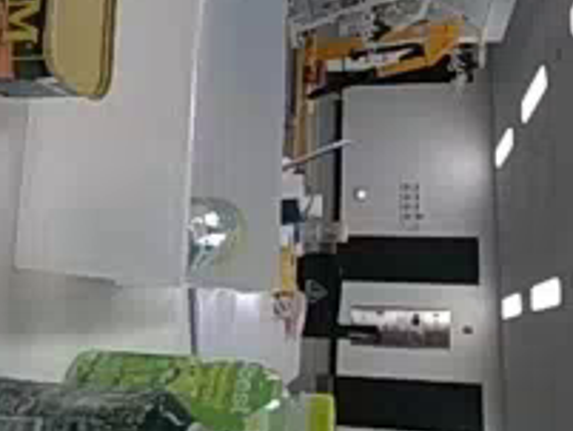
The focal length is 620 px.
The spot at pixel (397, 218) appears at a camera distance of 9.4 m.
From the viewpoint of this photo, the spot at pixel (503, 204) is 9.0 m away.
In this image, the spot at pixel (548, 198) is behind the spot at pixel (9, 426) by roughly 6.6 m.
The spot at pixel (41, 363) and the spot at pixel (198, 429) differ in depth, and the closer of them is the spot at pixel (198, 429).
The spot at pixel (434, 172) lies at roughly 9.3 m from the camera.
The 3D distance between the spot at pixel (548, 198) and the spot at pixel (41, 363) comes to 7.1 m.
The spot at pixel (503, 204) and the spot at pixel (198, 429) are 9.3 m apart.
